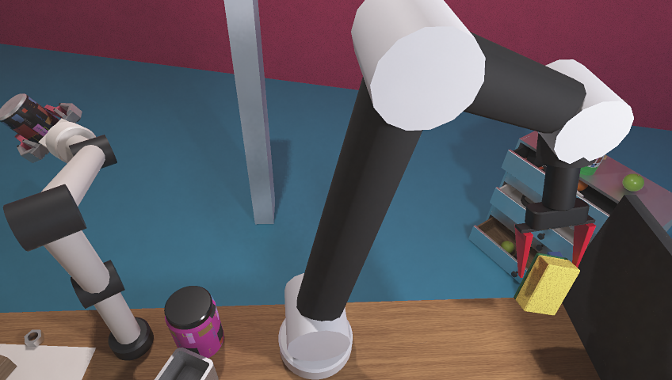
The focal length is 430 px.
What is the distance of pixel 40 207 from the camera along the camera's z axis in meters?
0.426

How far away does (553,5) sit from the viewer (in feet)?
8.117

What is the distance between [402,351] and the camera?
77.9cm

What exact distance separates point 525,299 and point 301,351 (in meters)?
0.382

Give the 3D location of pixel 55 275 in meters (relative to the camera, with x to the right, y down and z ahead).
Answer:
(-1.220, 0.373, 1.852)

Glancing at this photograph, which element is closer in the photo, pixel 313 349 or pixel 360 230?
pixel 360 230

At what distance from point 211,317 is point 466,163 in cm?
209.6

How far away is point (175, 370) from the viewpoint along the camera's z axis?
714 mm

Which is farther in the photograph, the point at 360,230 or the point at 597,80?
the point at 597,80

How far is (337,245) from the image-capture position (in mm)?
538

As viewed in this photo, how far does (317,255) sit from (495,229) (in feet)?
5.769

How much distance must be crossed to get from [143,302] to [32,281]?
509 millimetres

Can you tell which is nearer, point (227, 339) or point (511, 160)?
point (227, 339)

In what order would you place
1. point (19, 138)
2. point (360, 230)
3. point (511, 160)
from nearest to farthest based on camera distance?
point (360, 230) → point (19, 138) → point (511, 160)

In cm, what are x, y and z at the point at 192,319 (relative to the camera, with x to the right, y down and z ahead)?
(-22.7, 20.5, 67.6)

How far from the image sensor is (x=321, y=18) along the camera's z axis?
2777 millimetres

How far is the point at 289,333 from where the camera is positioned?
66.5 centimetres

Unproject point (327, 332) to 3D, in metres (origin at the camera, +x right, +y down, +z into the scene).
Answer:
(-0.013, 0.217, 0.648)

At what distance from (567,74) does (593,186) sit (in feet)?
3.922

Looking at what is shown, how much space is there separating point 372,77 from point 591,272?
650 mm

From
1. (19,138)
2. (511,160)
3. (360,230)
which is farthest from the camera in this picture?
(511,160)

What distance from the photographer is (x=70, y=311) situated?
812 mm

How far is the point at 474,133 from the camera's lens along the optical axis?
9.002ft
